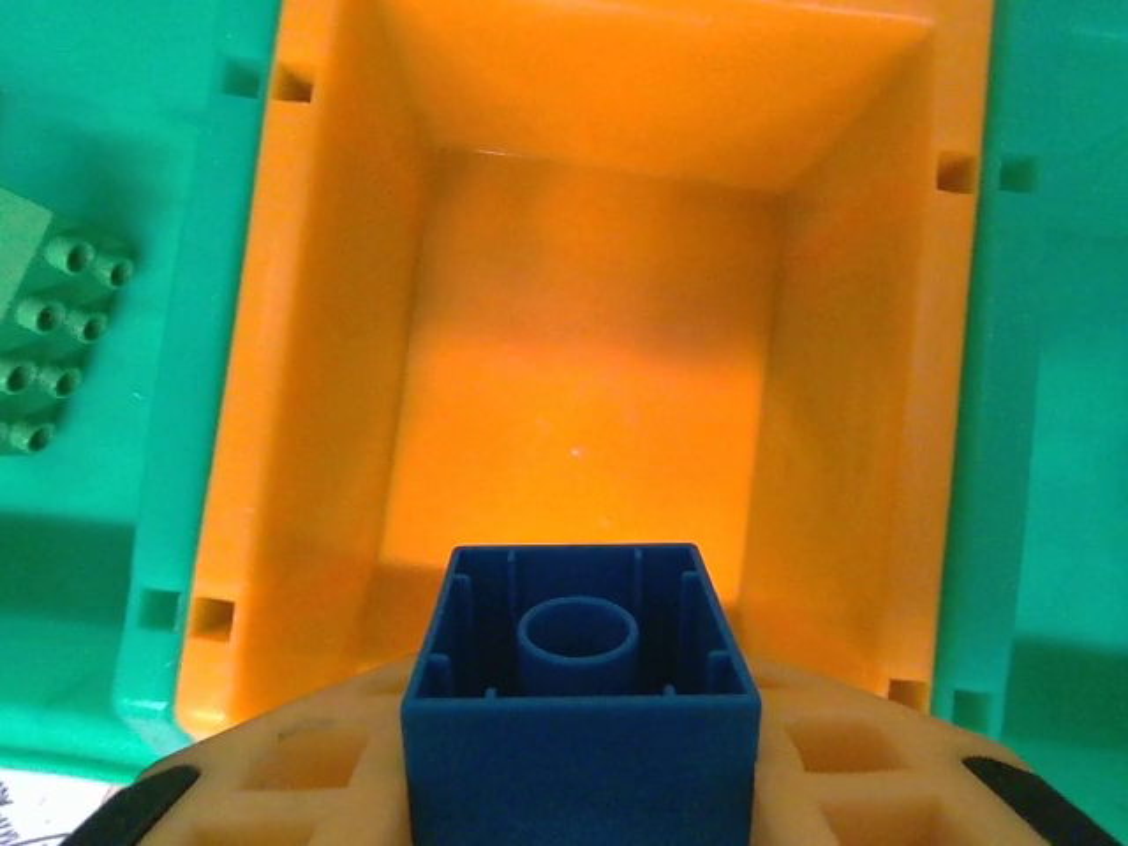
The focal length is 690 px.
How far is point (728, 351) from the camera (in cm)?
18.8
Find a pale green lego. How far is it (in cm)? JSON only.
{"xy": [55, 344], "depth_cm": 17.4}
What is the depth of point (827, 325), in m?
0.15
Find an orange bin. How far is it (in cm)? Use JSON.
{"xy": [316, 353], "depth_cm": 12.2}
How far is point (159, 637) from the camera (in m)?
0.11
